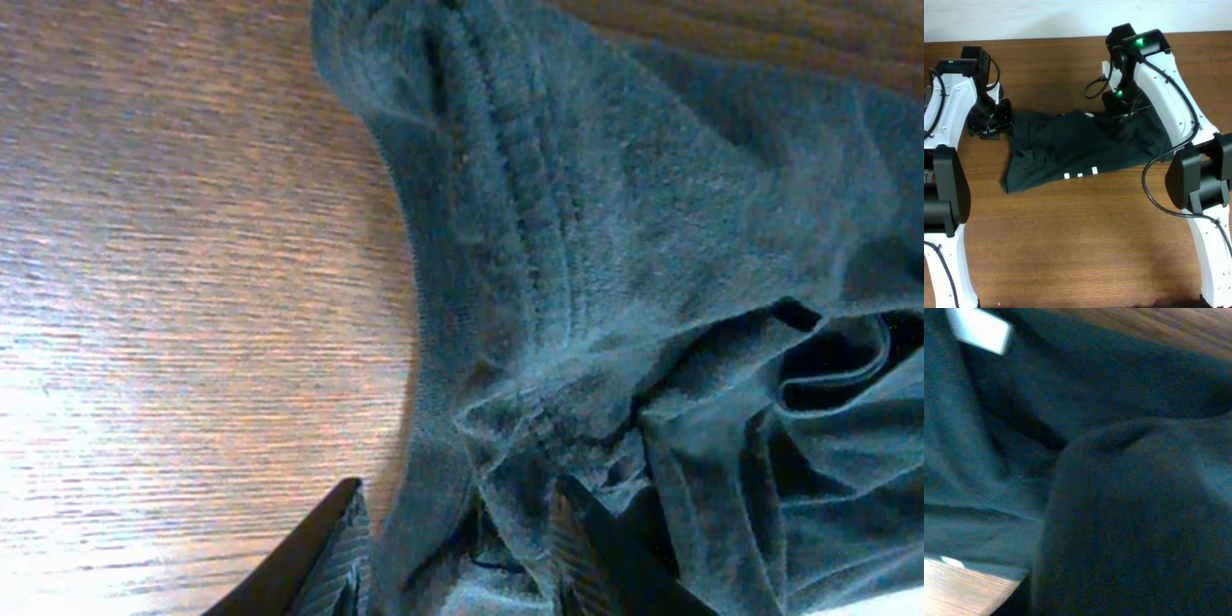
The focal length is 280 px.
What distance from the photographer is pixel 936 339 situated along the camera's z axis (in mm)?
117

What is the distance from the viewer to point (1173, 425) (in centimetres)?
13.7

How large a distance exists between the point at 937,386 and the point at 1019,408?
0.128 ft

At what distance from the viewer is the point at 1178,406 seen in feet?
0.46

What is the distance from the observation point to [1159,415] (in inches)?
5.57

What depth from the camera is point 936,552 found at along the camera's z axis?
0.608 feet

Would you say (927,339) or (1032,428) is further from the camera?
(1032,428)

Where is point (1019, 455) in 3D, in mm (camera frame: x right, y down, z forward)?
(-31, -3, 148)

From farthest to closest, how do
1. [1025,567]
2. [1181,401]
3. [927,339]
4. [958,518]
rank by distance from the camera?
[1025,567], [958,518], [1181,401], [927,339]

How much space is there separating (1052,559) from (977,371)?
0.10 meters

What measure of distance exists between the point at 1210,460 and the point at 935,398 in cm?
13.1

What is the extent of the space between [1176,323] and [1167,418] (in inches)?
1.76

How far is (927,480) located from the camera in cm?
15.0

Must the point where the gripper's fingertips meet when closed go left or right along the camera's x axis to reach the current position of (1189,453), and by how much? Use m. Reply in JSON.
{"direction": "right", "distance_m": 0.050}

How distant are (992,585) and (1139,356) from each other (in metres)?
0.19

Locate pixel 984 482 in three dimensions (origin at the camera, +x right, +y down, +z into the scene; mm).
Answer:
(-49, 11, 146)

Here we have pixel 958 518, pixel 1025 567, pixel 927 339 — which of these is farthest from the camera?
pixel 1025 567

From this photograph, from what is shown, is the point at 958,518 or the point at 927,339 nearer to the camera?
the point at 927,339

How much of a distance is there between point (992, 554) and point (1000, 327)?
0.449 ft

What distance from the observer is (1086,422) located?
5.73 inches

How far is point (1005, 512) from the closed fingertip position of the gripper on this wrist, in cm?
7.8

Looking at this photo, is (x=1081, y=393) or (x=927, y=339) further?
(x=1081, y=393)

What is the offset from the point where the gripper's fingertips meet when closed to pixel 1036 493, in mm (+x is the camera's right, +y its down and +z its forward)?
(-24, -17, 55)

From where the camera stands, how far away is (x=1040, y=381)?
5.52 inches

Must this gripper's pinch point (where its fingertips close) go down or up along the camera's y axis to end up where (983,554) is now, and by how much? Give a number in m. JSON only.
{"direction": "down", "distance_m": 0.026}

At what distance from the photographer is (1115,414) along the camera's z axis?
144mm

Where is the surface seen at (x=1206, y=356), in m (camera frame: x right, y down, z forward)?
(0.061, -0.050, 0.129)
